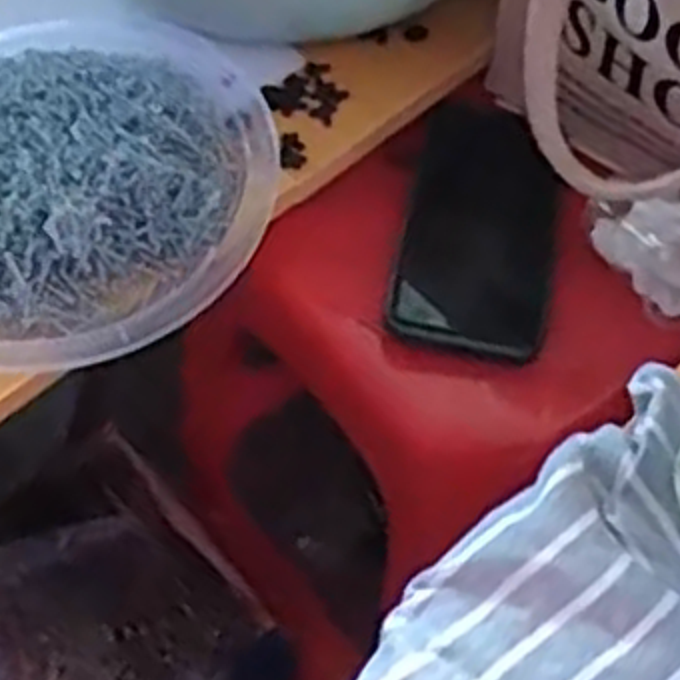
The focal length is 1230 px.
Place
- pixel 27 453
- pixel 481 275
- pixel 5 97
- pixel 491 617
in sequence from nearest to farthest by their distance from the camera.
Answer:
pixel 491 617 → pixel 5 97 → pixel 481 275 → pixel 27 453

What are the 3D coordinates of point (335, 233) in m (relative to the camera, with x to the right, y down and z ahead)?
(-0.003, -0.057, 0.651)

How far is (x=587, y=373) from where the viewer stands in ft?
2.026

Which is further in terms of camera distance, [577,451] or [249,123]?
[249,123]

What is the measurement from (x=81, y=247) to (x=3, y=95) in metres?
0.117

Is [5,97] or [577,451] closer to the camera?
[577,451]

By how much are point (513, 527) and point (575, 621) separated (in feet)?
0.127

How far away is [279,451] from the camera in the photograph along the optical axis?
1093 millimetres

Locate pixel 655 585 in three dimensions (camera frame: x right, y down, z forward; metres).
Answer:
(0.110, 0.086, 0.449)

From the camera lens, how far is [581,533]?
457mm

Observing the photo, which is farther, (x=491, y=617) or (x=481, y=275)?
(x=481, y=275)

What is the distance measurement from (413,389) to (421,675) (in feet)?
0.722

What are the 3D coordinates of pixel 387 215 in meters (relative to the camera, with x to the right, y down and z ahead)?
(0.025, -0.067, 0.665)

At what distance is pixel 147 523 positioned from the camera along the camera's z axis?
2.632 ft

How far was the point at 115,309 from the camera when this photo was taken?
576 millimetres

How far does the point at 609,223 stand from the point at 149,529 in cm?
35.9

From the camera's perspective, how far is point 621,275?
0.629m

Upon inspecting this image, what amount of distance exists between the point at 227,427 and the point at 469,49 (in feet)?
1.305

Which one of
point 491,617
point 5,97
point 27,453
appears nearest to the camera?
point 491,617

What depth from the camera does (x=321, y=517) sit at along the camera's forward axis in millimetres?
1059

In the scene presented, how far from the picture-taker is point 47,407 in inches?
34.50

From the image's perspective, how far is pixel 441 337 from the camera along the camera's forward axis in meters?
0.622
